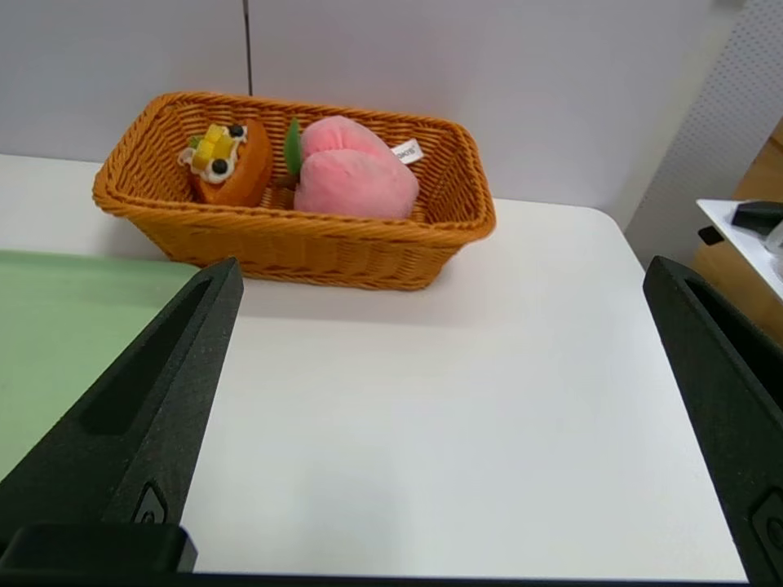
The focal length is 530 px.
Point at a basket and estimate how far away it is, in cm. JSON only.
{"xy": [303, 247], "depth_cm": 40.5}
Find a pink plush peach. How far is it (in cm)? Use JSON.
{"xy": [356, 182], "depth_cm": 40.7}
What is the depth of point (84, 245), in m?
0.454
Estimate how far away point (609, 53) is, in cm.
49.5
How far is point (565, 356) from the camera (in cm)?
43.7
